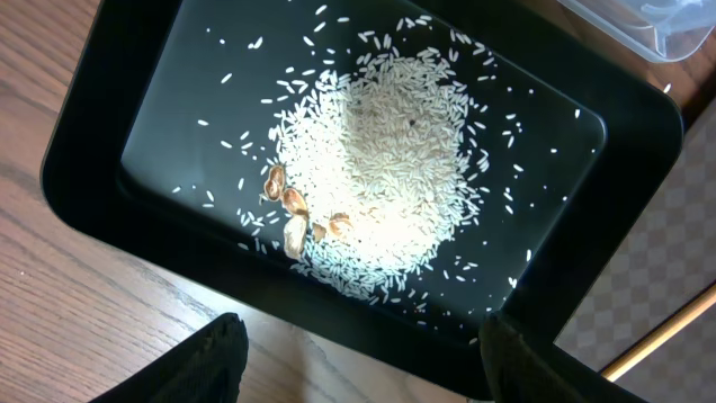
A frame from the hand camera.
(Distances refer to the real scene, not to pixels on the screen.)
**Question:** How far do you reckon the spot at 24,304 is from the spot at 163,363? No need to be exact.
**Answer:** They're about 23 centimeters apart.

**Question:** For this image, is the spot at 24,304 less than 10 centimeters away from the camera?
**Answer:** no

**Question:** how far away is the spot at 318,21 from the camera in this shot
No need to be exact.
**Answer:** Approximately 19 centimeters.

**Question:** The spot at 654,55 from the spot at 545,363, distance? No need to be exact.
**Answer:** The distance is about 23 centimeters.

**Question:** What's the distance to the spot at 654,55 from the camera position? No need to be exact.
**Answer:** Around 20 centimeters.

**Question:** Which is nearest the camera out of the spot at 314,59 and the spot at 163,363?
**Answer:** Going with the spot at 163,363.

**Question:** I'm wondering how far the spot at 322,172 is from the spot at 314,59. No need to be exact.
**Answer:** 6 centimeters

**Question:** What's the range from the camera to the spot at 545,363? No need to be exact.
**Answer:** The depth is 6 centimeters.

